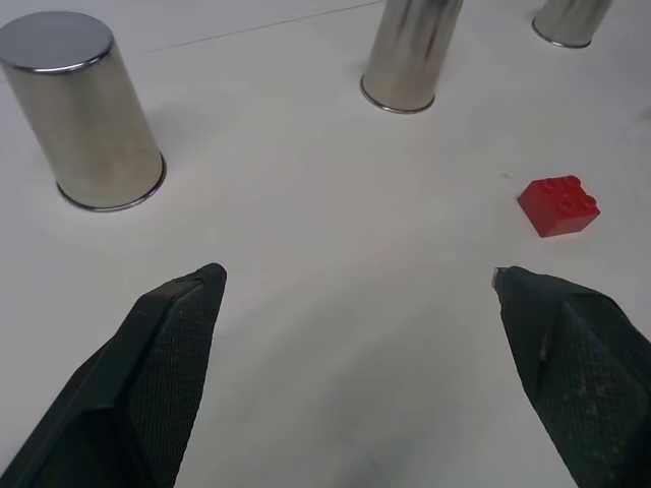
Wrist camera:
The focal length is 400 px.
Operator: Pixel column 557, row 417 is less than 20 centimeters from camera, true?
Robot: Yep
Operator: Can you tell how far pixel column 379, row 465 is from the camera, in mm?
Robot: Around 153 millimeters
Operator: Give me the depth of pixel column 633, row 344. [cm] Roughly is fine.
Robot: Around 6 centimeters
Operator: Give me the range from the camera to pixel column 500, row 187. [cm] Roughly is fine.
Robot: Around 26 centimeters
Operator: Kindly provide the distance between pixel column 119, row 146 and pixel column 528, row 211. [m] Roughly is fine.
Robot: Around 0.24 meters
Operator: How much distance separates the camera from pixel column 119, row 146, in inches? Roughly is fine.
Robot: Around 8 inches
